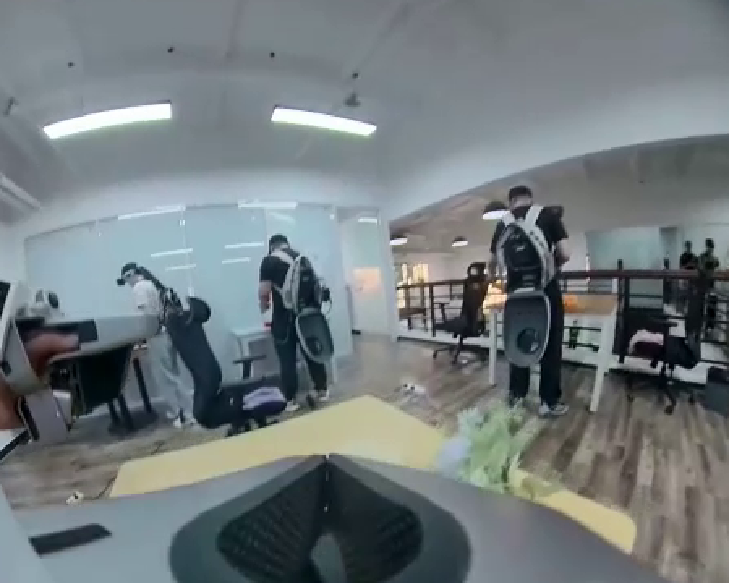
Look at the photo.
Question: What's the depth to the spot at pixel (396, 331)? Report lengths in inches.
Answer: ~166.8 inches

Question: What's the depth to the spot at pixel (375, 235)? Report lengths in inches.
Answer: ~170.6 inches

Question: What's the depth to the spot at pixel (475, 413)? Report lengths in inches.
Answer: ~12.1 inches

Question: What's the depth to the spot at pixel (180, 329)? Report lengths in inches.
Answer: ~42.1 inches

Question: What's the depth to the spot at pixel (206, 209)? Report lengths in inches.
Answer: ~106.5 inches

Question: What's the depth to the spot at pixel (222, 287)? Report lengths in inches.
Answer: ~107.8 inches

